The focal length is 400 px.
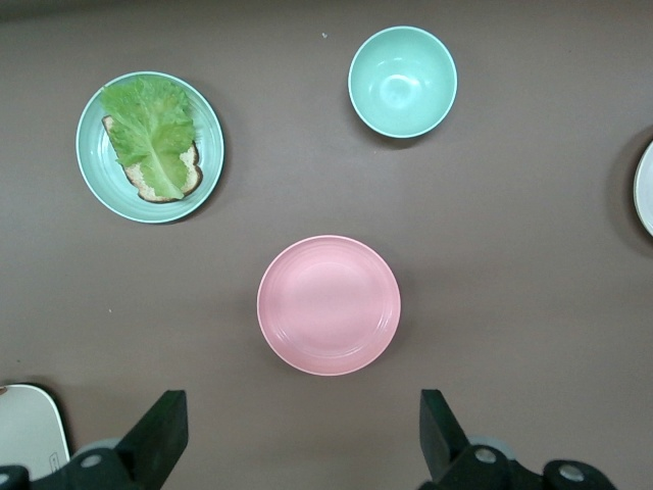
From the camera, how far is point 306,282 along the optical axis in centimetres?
56.3

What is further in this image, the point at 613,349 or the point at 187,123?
the point at 613,349

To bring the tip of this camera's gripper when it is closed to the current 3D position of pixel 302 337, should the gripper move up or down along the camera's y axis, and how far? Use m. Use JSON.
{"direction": "down", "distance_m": 0.064}

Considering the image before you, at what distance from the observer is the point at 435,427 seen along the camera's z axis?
126mm

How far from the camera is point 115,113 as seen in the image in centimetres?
51.6

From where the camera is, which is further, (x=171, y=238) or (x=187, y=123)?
(x=171, y=238)

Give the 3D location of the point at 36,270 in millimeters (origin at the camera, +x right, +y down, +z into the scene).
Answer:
(-425, 30, 568)

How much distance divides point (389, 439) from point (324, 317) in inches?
8.23

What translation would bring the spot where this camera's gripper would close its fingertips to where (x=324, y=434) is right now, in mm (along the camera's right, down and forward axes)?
(3, 213, 423)

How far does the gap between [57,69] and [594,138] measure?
0.745 metres

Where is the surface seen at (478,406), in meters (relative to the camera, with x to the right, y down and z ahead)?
(0.219, 0.232, 0.579)

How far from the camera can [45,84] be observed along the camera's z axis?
54.2 centimetres

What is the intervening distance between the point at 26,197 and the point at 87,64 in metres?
0.206

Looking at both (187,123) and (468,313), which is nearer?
(187,123)

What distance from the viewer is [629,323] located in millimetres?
565

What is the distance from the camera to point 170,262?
22.25 inches

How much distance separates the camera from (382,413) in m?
0.583

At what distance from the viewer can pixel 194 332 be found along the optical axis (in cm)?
57.5

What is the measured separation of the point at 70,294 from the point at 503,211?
63.2 centimetres

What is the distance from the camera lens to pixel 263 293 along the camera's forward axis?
55.2 centimetres

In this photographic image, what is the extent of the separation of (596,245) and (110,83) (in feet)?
2.301

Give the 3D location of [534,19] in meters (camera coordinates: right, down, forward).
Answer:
(0.274, -0.308, 0.526)

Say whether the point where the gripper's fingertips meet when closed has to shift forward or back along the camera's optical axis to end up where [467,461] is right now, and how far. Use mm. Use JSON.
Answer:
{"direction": "back", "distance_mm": 62}

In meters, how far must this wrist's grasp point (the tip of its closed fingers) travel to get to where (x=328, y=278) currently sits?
0.398

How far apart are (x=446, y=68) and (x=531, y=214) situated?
0.231m
